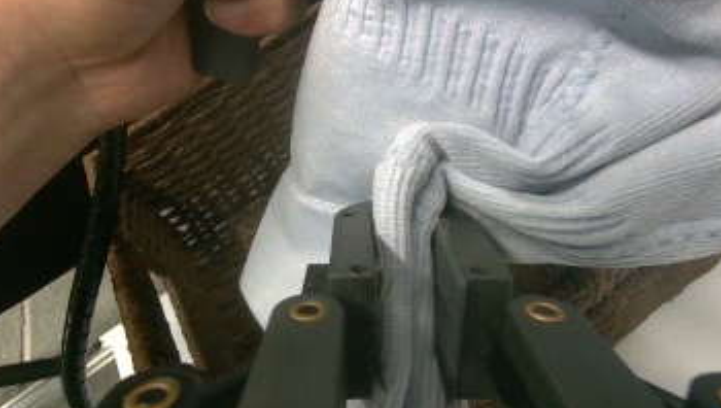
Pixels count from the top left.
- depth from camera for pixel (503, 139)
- The camera is 0.104 m from pixel (503, 139).
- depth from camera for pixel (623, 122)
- The camera is 0.094 m from pixel (623, 122).
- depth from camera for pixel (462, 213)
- The camera is 0.101 m from pixel (462, 213).
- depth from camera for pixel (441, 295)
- The camera is 0.088 m from pixel (441, 295).
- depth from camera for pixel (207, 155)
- The camera is 0.333 m from pixel (207, 155).
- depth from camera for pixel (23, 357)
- The camera is 1.241 m from pixel (23, 357).
